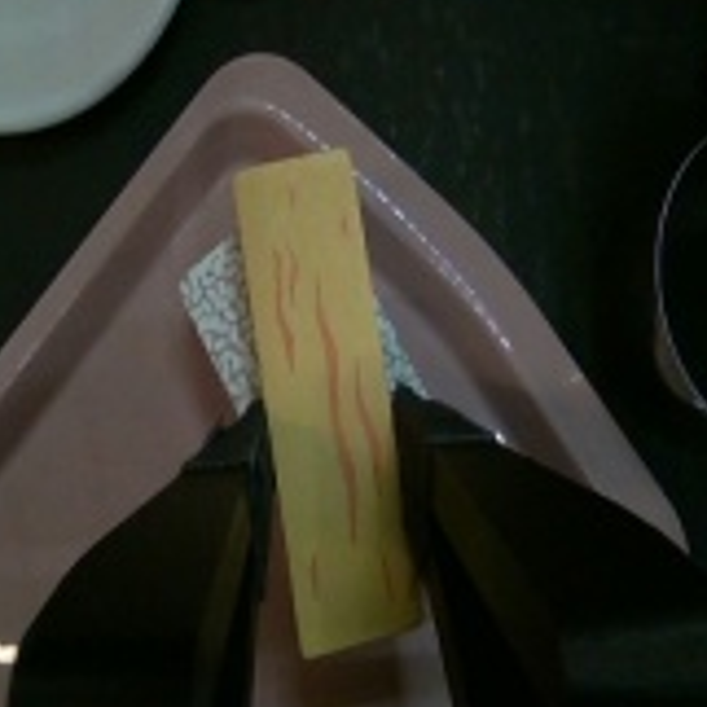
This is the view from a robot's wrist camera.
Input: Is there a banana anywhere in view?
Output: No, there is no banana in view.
Input: is the surface at 630,660 more distant from the lens than the surface at 669,472
Output: No
Input: What's farther from the viewpoint: the egg block at 318,366 or the pink tray at 6,454?
Output: The pink tray
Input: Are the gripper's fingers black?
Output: Yes, they're black.
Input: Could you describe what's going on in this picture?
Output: Two black gripper fingers are on either side of a yellow rectangular block with wavy reddish streaks, above a pink tray. A white piece with a dark speckled pattern lies beneath the block. The tray sits on a dark surface, with part of a pale, round-edged object at the upper left and a curved rim at the right.
